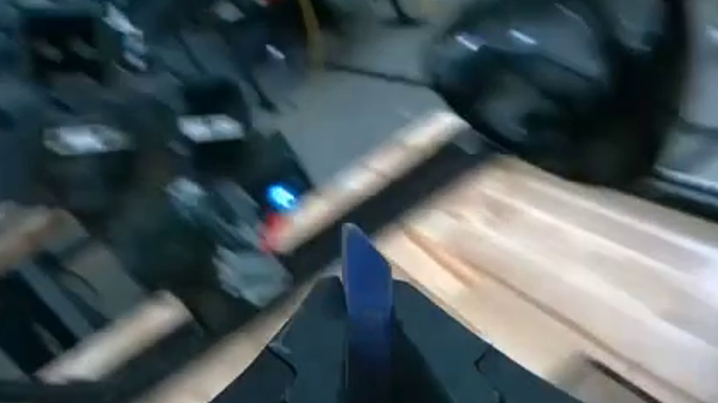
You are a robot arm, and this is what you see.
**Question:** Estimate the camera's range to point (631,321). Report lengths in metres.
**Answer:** About 0.393 m

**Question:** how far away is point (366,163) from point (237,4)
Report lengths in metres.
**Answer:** About 3.536 m

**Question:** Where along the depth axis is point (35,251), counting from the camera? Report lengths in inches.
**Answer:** About 54.4 in

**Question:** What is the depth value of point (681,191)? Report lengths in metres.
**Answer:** About 0.452 m

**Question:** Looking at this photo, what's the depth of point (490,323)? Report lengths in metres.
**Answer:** About 0.446 m

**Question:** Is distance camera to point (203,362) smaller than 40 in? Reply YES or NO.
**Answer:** YES

